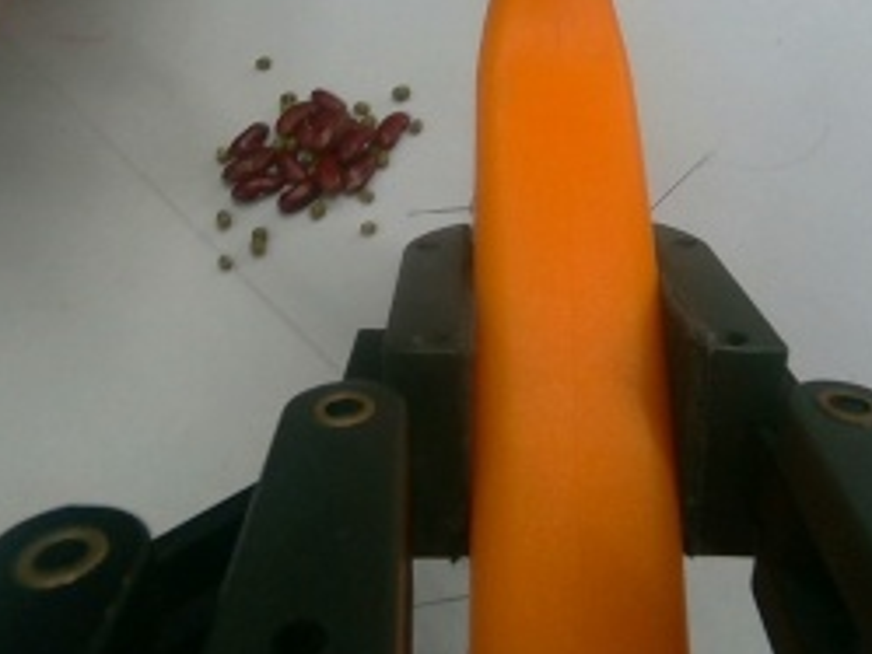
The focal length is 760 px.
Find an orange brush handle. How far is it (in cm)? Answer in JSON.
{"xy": [579, 568], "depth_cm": 7.4}
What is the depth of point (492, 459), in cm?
8.0
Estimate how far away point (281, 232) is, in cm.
23.0
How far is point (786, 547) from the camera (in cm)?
7.1
